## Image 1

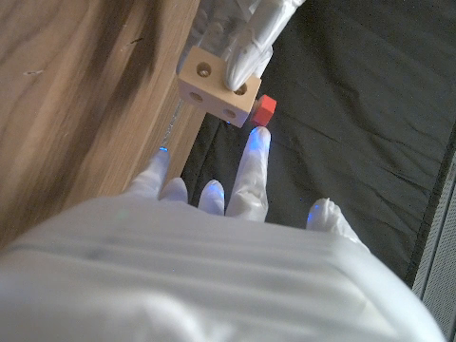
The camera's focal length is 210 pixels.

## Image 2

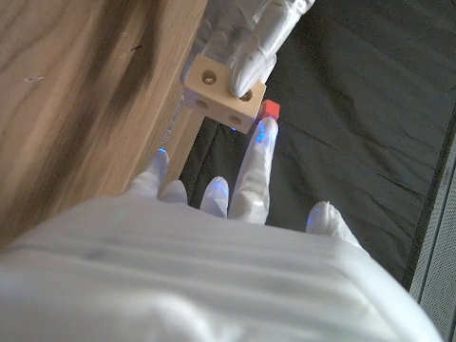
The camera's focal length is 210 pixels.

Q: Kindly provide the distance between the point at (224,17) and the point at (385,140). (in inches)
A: 29.9 inches.
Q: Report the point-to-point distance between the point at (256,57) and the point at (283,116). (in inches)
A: 23.0 inches.
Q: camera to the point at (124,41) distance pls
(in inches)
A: 7.9 inches.
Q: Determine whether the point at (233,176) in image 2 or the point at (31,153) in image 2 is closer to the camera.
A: The point at (31,153) in image 2.
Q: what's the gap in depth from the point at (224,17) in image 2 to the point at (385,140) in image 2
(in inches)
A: 21.0 inches.
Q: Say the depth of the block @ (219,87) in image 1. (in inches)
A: 6.5 inches.
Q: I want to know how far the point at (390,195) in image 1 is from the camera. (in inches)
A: 27.7 inches.
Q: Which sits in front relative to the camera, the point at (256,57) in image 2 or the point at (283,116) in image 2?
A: The point at (256,57) in image 2.
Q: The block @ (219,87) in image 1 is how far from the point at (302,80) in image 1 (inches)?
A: 25.5 inches.
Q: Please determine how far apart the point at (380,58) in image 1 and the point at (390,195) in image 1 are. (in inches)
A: 17.2 inches.
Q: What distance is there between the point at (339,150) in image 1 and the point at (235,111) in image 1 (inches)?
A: 25.4 inches.
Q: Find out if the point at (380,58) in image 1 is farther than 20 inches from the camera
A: Yes.
